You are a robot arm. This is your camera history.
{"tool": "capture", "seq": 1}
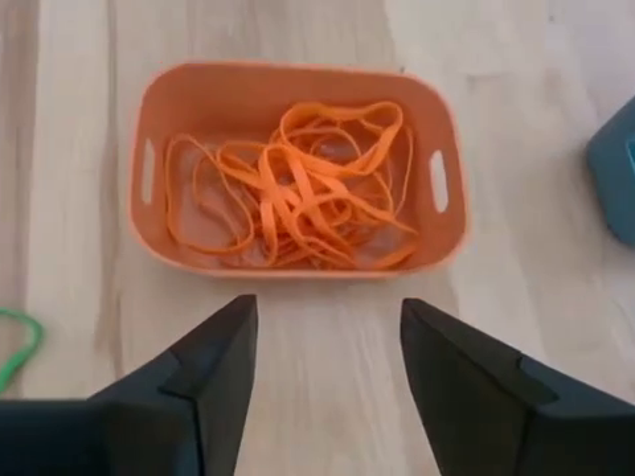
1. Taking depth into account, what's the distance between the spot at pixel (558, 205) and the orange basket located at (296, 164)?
18.1 cm or so.
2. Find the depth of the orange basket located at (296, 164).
Around 22.0 cm.
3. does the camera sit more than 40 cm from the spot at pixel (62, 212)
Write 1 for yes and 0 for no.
0
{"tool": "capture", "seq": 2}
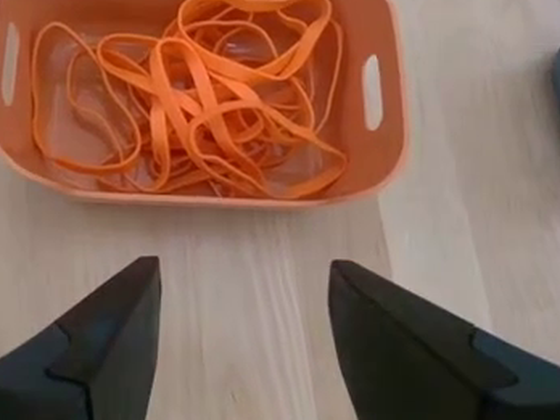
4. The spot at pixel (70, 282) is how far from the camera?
Looks like 21.1 cm.
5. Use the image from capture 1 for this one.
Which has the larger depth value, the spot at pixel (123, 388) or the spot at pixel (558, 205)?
the spot at pixel (558, 205)
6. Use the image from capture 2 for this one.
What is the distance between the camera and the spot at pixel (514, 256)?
That's 27.9 cm.
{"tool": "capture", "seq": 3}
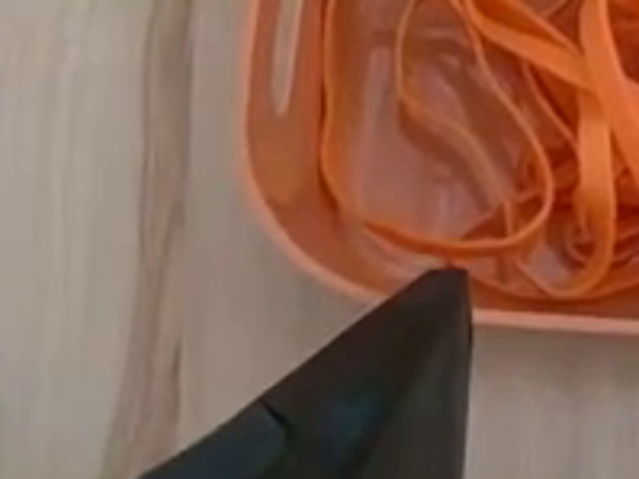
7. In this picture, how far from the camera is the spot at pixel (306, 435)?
7.2 cm, roughly.
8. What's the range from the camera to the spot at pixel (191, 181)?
Maybe 22.7 cm.
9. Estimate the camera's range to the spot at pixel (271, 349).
Close to 21.8 cm.
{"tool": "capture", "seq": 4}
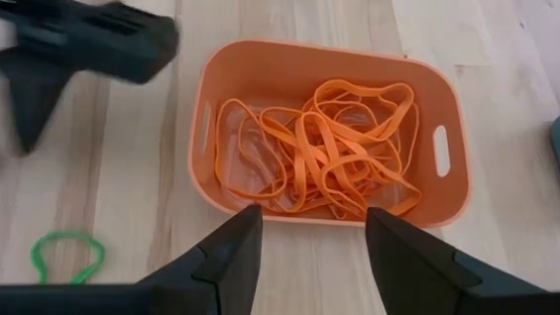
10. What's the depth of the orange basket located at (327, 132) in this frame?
20.0 cm from the camera.
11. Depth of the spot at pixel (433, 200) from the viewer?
I'd estimate 19.7 cm.
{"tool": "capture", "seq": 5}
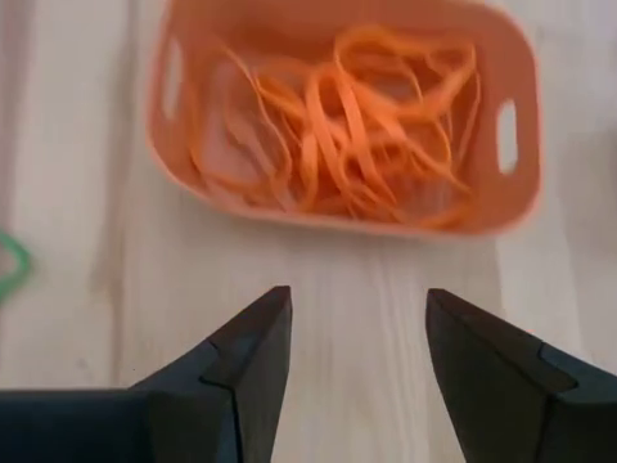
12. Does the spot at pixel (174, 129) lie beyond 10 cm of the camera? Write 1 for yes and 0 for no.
1
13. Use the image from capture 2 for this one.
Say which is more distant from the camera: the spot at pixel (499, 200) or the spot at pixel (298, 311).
The spot at pixel (499, 200) is deeper.
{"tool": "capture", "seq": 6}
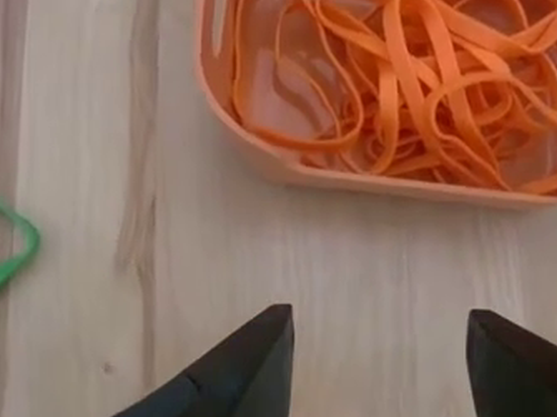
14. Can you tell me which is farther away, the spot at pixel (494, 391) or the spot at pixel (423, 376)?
The spot at pixel (423, 376) is further.
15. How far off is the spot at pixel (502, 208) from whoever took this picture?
Close to 20.9 cm.
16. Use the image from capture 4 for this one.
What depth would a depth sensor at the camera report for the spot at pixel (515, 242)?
Around 23.2 cm.
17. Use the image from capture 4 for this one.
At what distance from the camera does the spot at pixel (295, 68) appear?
It's about 20.7 cm away.
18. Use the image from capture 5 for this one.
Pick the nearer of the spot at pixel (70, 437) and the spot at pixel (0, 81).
Going with the spot at pixel (70, 437).
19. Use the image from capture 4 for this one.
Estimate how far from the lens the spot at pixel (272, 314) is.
About 19.5 cm from the camera.
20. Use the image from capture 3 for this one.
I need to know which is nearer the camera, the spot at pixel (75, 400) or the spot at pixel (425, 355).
The spot at pixel (425, 355) is nearer.
